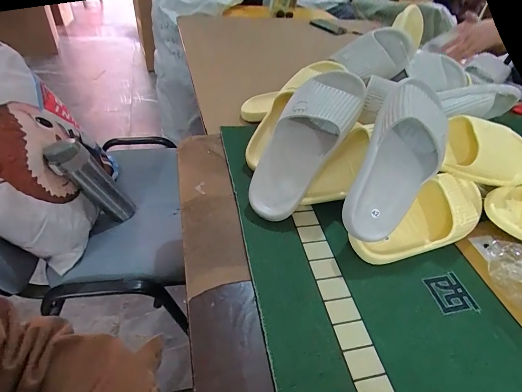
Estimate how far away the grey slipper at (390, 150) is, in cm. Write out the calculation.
Opposite edges: (426, 83), (365, 241)
Actual size across the line of sight: about 23.5 cm
Apparent size = sqrt((426 - 365)^2 + (241 - 83)^2) = 169 px
Focal length: about 310 px
Depth = focal length * actual size / apparent size = 310 * 23.5 / 169 = 43.1 cm
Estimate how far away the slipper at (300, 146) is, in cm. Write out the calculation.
Opposite edges: (349, 72), (255, 212)
Actual size across the line of sight: about 25.9 cm
Apparent size = sqrt((349 - 255)^2 + (212 - 72)^2) = 169 px
Depth = focal length * actual size / apparent size = 310 * 25.9 / 169 = 47.5 cm
